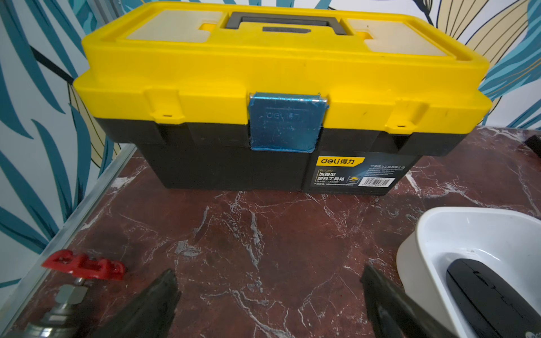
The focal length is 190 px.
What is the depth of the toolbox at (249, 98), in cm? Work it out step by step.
Real size: about 33.7 cm
Edges: (77, 90), (488, 110)
Size in pixels = sqrt((488 - 77)^2 + (110 - 90)^2) = 411 px
Distance = focal length * real size / size in pixels = 190 * 33.7 / 411 = 15.6 cm
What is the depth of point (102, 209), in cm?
25.6
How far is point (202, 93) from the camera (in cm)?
15.1
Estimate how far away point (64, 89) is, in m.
0.28
